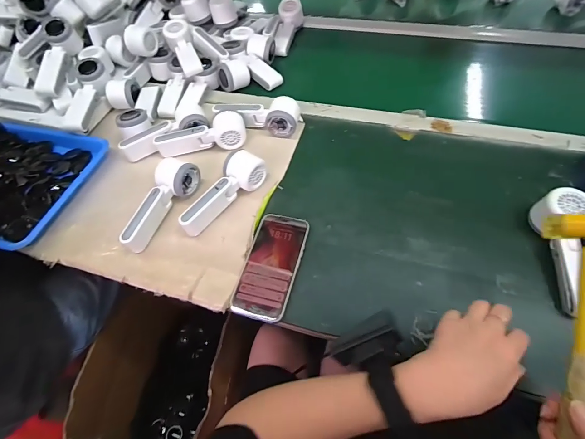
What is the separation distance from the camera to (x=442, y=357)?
286 mm

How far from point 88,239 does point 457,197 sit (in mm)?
600

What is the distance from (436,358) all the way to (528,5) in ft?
3.390

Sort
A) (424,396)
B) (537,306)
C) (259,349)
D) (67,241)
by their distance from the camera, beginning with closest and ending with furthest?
(424,396), (537,306), (67,241), (259,349)

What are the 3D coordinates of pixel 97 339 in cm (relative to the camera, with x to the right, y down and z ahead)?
(-44.1, 27.1, 72.4)

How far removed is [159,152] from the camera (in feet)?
2.007

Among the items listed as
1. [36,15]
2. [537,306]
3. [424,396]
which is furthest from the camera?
[36,15]

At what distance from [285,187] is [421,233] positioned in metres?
0.232

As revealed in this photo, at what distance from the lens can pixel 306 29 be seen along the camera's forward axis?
849 mm

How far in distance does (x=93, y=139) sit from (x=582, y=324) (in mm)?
789

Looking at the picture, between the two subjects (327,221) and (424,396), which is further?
(327,221)

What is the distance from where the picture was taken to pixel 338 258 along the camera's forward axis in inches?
18.74

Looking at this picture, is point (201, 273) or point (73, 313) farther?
point (73, 313)

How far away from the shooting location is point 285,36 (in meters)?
0.793

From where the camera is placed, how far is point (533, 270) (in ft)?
1.438

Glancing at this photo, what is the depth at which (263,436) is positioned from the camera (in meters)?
0.300

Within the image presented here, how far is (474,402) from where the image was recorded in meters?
0.265

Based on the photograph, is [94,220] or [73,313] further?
[73,313]

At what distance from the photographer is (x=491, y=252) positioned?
1.492 feet

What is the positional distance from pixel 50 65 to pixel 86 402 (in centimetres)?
74.5

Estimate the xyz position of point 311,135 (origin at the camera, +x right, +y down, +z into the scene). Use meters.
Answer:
(0.036, -0.162, 0.615)

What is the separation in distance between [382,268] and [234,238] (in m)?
0.226

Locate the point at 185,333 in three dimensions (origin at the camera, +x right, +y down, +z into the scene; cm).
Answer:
(-33.9, 35.9, 101.2)
